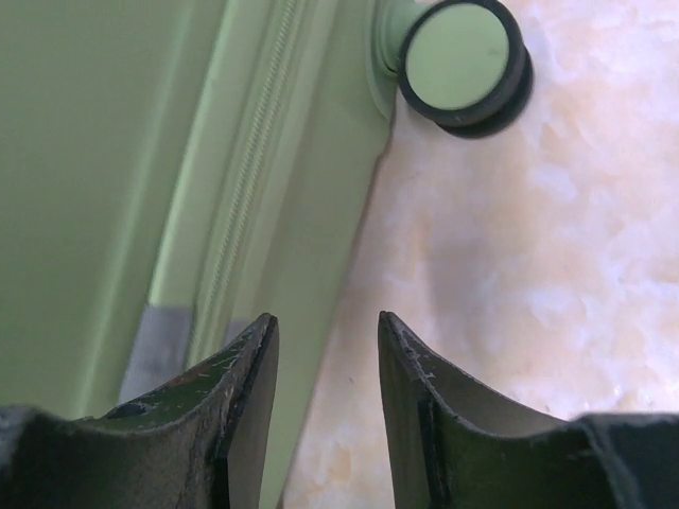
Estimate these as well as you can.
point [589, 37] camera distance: 0.22 m
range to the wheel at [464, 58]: 0.21 m
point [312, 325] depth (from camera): 0.25 m
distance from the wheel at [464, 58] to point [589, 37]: 0.07 m
